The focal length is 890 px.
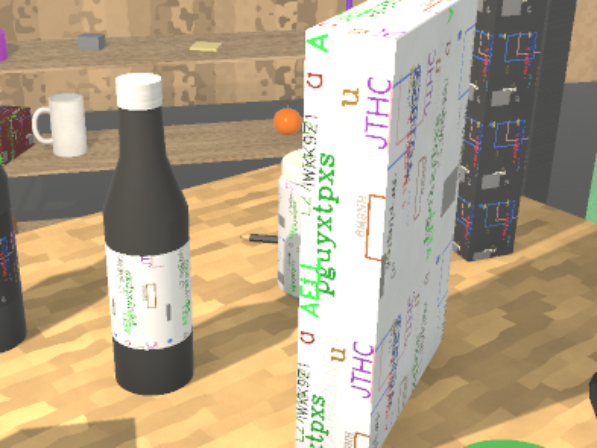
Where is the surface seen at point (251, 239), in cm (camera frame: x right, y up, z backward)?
(-4.7, -1.5, -89.3)

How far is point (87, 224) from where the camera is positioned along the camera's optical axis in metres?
0.93

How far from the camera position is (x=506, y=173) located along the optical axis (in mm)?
841

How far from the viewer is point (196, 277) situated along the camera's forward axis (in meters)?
0.82

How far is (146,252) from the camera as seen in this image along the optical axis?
60.5 cm

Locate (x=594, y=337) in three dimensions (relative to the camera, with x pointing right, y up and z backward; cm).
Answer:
(24.6, -9.5, -74.3)

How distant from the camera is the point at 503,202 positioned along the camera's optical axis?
0.85 meters

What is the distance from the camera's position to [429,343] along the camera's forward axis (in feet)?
2.26

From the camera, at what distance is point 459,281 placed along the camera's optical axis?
82.9 centimetres

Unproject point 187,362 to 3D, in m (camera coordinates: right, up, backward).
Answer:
(-0.083, -0.103, -0.661)

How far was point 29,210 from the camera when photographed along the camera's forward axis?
8.215 feet

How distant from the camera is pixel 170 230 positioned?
606 millimetres
